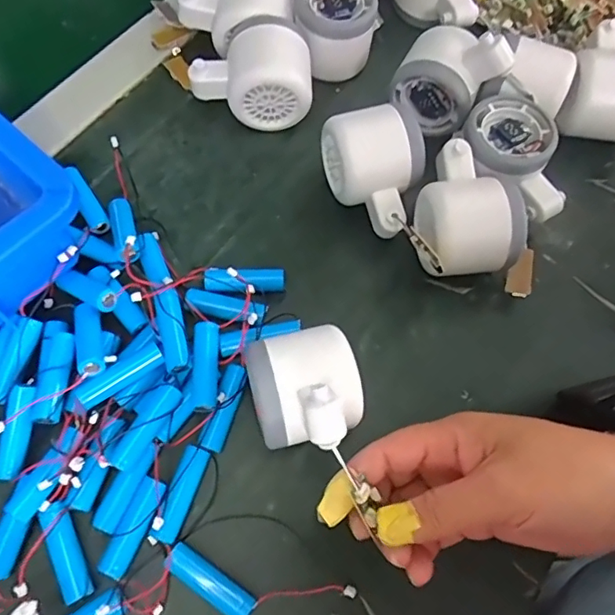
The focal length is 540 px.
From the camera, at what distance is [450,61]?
364mm

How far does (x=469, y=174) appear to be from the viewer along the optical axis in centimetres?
34.0

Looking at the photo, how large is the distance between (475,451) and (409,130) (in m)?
0.199

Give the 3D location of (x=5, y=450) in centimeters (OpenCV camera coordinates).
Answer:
(-16.1, 7.6, 28.6)

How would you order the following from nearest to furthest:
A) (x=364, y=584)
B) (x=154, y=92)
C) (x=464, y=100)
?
1. (x=364, y=584)
2. (x=464, y=100)
3. (x=154, y=92)

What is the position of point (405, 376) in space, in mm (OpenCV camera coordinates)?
(61, 43, 333)

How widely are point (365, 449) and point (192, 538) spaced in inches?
4.24

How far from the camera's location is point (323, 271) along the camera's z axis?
1.169 feet

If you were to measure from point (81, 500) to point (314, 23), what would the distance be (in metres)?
0.343

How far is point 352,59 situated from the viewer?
405mm

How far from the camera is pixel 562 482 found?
226mm

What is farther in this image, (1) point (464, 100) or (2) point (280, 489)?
(1) point (464, 100)

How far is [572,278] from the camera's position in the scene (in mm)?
367

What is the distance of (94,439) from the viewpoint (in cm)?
29.5

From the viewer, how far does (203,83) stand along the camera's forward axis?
1.230ft

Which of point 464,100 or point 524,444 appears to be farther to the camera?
point 464,100

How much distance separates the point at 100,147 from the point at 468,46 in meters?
0.265

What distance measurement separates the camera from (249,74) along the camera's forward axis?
36.1 cm

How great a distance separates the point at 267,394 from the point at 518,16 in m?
0.374

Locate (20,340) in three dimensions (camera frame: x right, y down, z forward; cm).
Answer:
(-16.6, 1.9, 31.1)

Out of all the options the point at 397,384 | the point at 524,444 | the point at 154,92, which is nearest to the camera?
the point at 524,444

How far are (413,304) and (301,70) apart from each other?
0.178m

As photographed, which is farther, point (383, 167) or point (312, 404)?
point (383, 167)
